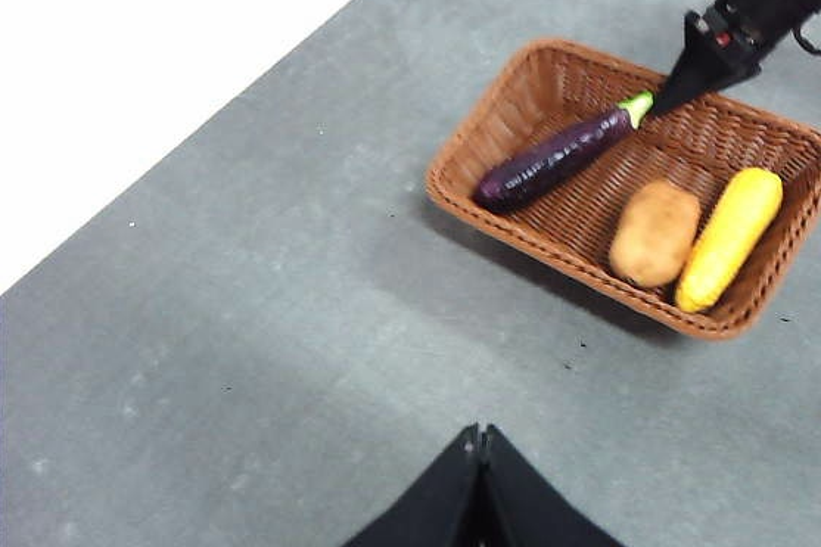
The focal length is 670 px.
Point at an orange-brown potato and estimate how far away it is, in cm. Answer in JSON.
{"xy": [655, 233], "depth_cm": 54.5}
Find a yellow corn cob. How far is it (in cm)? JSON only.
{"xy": [728, 236], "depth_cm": 53.3}
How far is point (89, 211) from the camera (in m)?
0.73
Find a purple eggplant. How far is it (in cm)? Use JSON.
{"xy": [557, 159], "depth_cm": 58.6}
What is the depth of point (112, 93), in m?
0.69
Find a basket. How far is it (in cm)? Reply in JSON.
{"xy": [518, 93], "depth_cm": 63.9}
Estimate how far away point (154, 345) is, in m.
0.63
